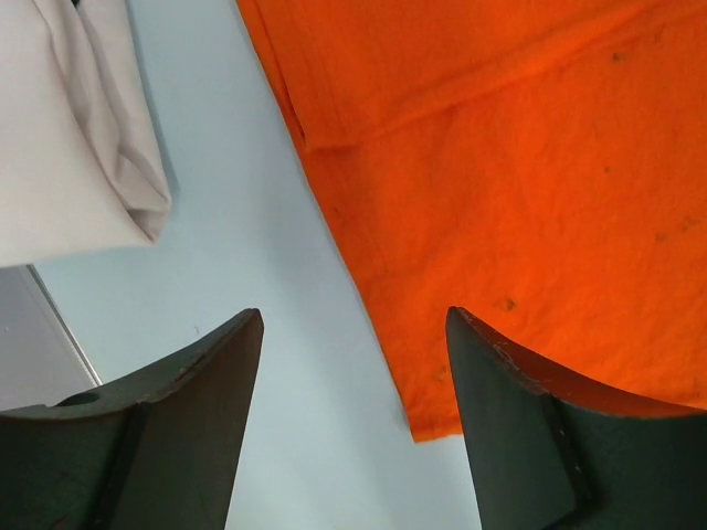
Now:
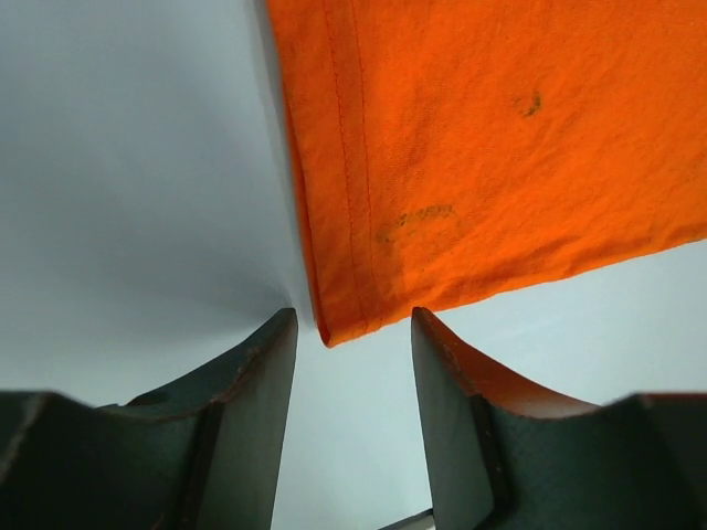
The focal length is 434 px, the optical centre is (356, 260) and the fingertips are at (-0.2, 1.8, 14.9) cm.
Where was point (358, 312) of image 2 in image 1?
[428, 423]
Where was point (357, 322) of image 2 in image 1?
[428, 429]
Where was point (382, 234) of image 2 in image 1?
[435, 376]
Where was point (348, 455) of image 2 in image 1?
out of view
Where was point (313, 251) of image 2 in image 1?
[396, 383]
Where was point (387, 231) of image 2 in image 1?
[437, 375]
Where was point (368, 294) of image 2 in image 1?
[434, 412]
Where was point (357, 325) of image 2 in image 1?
[428, 430]
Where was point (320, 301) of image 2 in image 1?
[407, 413]
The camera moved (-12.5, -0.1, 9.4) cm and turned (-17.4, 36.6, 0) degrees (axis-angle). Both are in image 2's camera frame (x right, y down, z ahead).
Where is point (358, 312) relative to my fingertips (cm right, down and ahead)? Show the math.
Same point in image 1: (428, 423)
Lens distortion: small
Without the rotation = (428, 423) rotated by (17.4, -36.6, 0) degrees = (136, 289)
Shift in x = 136 - 358 = -222 px
Pixels from centre = 136 - 356 = -220 px
Depth = (focal length × move right - pixels from centre × move ahead) / shift = (434 × (-12.5) - (-220) × 9.4) / (-222) = (-5425 - (-2068)) / (-222) = -3357 / (-222) = 15.1 cm
Right of the camera = (x - centre x) × depth / focal length = (358 - 356) × 15.1 / 434 = 0.1 cm
Down from the camera = (y - centre y) × depth / focal length = (312 - 260) × 15.1 / 434 = 1.8 cm
From the fingertips = (right, down, depth) - fingertips = (0.1, 1.8, 15.1) - (-0.2, 1.8, 14.9) = (0.3, 0.0, 0.2) cm
Between the fingers? yes
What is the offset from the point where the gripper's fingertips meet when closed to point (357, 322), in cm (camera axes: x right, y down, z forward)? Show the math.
Same point in image 1: (428, 429)
Lens distortion: small
Without the rotation = (428, 429) rotated by (17.4, -36.6, 0) degrees = (136, 295)
Shift in x = 136 - 357 = -221 px
Pixels from centre = 136 - 356 = -220 px
Depth = (focal length × move right - pixels from centre × move ahead) / shift = (434 × (-12.5) - (-220) × 9.4) / (-221) = (-5425 - (-2068)) / (-221) = -3357 / (-221) = 15.2 cm
Right of the camera = (x - centre x) × depth / focal length = (357 - 356) × 15.2 / 434 = 0.0 cm
Down from the camera = (y - centre y) × depth / focal length = (322 - 260) × 15.2 / 434 = 2.2 cm
From the fingertips = (right, down, depth) - fingertips = (0.0, 2.2, 15.2) - (-0.2, 1.8, 14.9) = (0.2, 0.4, 0.3) cm
Between the fingers? yes
